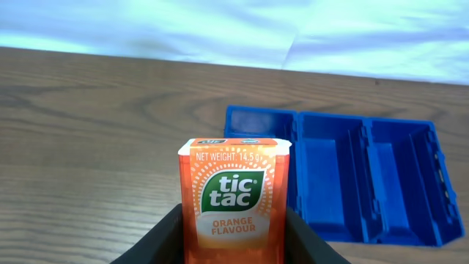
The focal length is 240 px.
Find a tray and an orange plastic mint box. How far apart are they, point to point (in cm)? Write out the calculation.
Tray: pixel (371, 195), depth ≈ 30.5 cm
Orange plastic mint box: pixel (233, 168), depth ≈ 8.0 cm
Difference across the image ≈ 19.5 cm
Depth difference = 30.5 - 8.0 = 22.5 cm
Total distance = √(difference across the image² + depth difference²) = √(19.5² + 22.5²) = 29.8 cm
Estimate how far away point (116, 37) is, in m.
0.389
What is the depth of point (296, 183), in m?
0.293
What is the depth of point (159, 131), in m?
0.392
